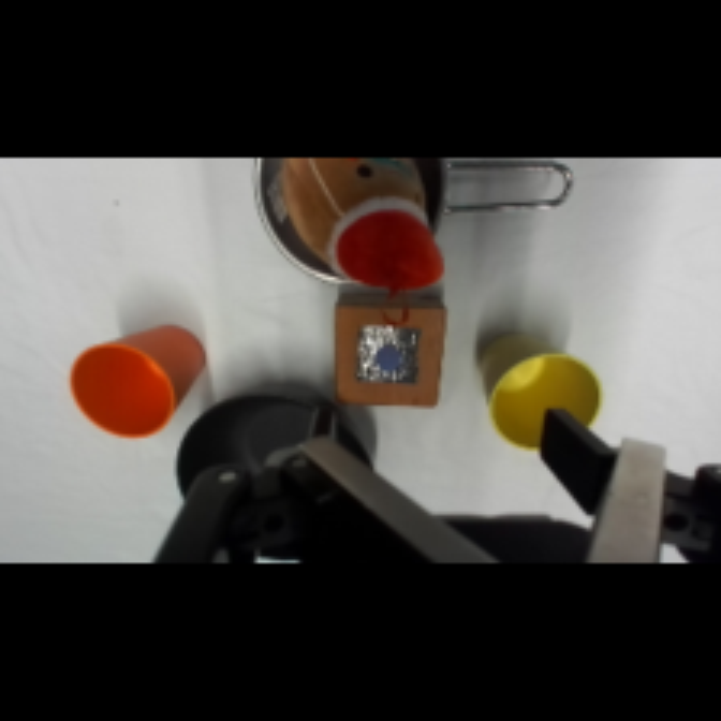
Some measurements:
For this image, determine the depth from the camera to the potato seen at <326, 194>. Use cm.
Around 22.9 cm
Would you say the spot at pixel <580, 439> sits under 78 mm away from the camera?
No
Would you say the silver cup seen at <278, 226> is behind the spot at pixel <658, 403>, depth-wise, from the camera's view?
No
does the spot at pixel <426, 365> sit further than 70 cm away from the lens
No
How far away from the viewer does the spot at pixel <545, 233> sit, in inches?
Around 12.4 in
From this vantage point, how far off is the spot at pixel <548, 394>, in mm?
Around 334 mm
